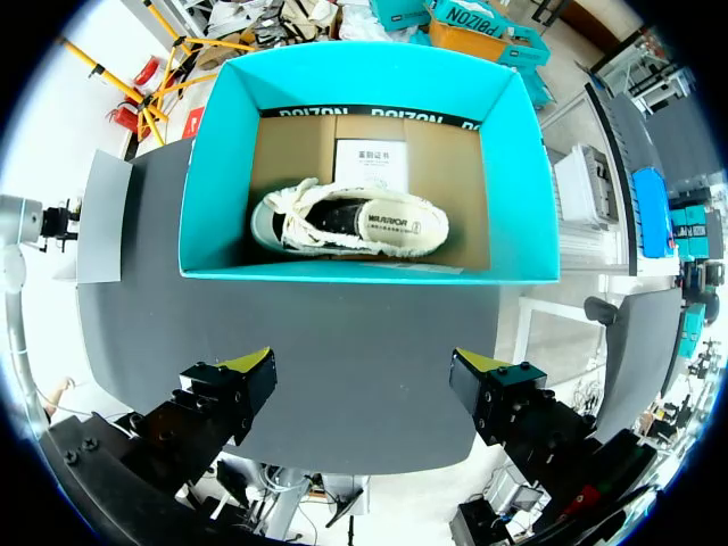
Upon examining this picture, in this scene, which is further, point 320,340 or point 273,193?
point 320,340

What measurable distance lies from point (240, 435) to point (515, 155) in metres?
0.385

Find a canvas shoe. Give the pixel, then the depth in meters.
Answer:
[347, 222], 0.262 meters

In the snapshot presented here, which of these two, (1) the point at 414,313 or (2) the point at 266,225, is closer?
(2) the point at 266,225

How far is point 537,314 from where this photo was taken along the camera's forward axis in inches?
22.26

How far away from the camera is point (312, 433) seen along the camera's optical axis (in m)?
0.351

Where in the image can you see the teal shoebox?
(217, 170)

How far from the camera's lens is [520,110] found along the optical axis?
0.219m

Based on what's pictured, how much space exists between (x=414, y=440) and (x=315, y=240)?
1.276 feet

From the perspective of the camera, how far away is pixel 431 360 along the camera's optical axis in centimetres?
35.2

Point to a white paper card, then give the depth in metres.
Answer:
(370, 158), 0.345 metres

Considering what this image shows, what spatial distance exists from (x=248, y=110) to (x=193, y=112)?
137.7 centimetres

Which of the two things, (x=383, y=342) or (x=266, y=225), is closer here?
(x=266, y=225)

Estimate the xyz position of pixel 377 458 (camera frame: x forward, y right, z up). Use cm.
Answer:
(35.5, 2.1, -36.2)

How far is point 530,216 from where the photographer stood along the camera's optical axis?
0.243 m

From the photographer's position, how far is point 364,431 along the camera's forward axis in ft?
1.158

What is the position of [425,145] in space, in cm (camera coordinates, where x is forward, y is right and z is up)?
(34.1, 9.7, 20.1)

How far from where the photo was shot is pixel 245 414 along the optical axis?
7.3 cm

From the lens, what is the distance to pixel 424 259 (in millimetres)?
342

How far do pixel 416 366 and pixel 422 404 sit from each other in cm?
7.7
